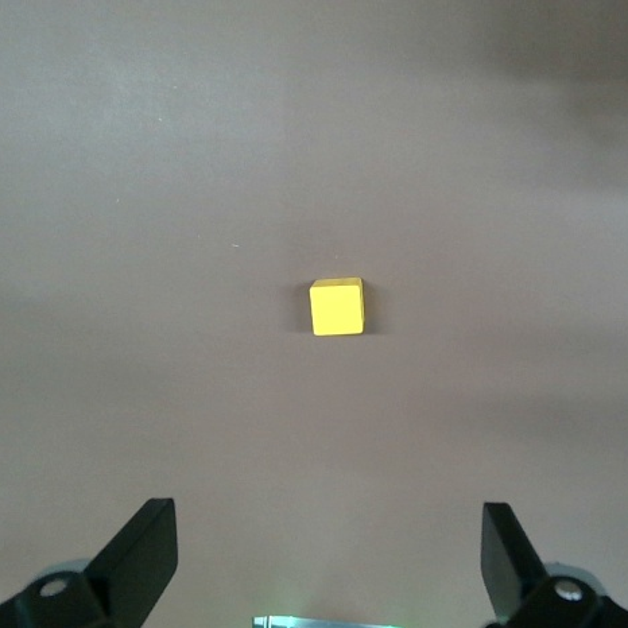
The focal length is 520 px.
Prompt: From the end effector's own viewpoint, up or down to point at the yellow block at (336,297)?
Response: up

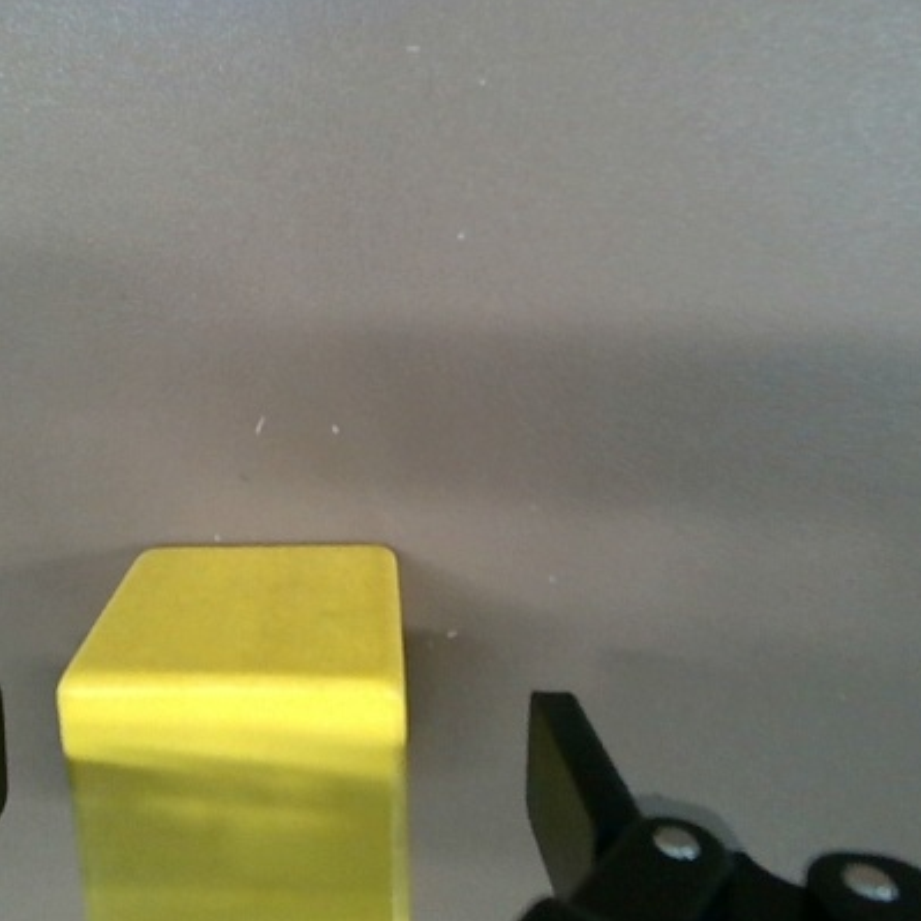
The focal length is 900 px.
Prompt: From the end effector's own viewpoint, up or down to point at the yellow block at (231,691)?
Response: up

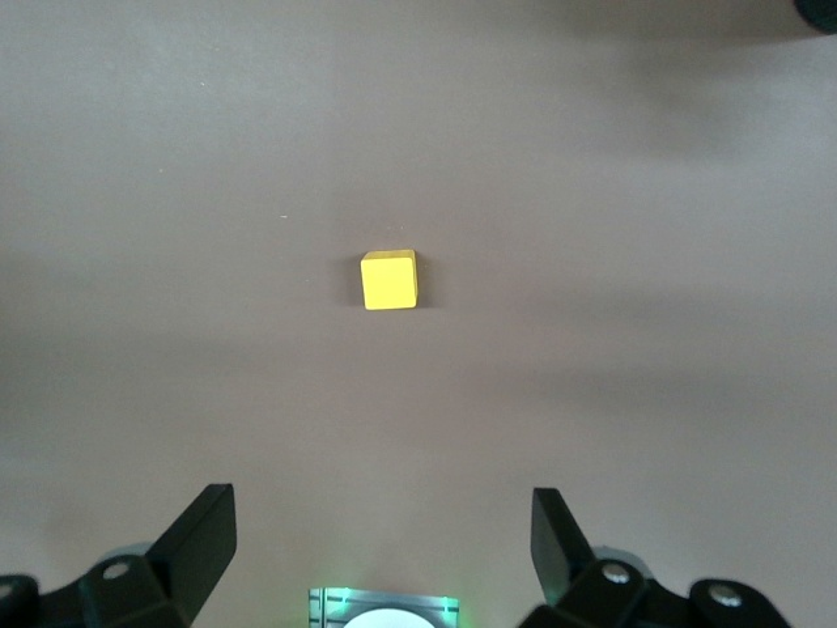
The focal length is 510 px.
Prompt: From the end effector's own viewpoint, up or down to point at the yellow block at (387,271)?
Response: up

